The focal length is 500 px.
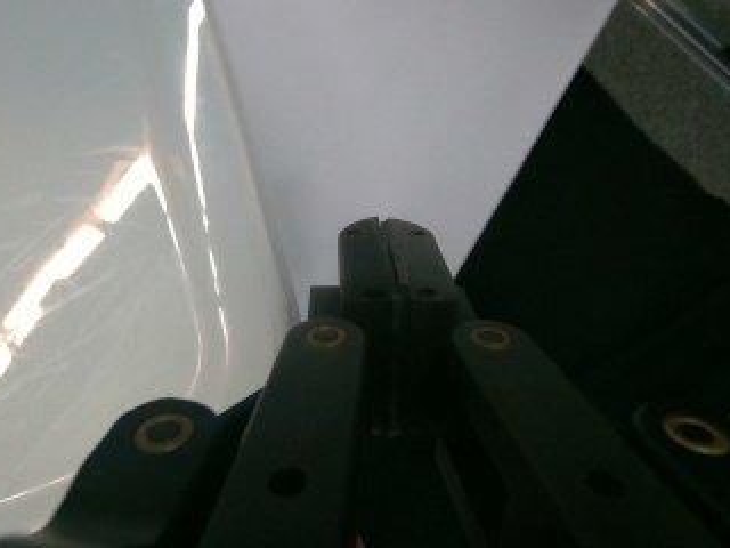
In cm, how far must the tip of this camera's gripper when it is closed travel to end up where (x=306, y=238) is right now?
4.4

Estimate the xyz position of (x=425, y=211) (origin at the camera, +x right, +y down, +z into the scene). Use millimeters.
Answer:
(19, -20, 160)

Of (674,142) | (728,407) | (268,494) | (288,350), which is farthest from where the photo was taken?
(674,142)

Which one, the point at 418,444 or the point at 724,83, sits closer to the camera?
the point at 418,444

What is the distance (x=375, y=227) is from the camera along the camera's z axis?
4.93 inches

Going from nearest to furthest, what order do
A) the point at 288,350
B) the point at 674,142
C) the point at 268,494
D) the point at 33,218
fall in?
the point at 268,494, the point at 288,350, the point at 33,218, the point at 674,142

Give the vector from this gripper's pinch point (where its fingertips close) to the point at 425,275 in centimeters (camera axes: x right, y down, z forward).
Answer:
(1.1, 0.5, -1.3)

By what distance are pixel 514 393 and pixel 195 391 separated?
93 millimetres

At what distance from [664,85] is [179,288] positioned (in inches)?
49.97

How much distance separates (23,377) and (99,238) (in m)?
0.040

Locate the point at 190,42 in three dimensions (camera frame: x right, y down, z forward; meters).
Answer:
(-0.052, -0.069, 0.146)

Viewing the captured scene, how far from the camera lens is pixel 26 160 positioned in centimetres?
12.8

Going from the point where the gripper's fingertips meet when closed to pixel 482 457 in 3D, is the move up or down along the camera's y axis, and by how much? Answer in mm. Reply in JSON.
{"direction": "down", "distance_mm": 30}

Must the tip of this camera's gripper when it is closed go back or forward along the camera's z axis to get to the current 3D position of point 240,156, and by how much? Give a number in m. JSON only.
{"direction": "forward", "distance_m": 0.037}

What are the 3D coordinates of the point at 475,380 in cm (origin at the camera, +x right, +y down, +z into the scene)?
(1.5, 1.5, 6.9)

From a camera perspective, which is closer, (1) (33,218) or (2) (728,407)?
(1) (33,218)

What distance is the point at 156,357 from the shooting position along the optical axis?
13.0 centimetres

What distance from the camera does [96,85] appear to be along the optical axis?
0.446 ft

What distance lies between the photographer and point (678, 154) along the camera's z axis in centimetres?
107.5

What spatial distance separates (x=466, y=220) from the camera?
6.44 inches

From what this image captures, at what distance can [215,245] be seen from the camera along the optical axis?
139 millimetres

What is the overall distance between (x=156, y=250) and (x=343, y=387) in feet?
0.292

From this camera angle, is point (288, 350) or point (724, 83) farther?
point (724, 83)

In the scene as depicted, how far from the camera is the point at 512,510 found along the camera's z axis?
59 millimetres

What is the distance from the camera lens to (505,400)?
0.213 ft

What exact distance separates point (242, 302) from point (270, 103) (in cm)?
6.1

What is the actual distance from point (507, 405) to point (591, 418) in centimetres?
1.0
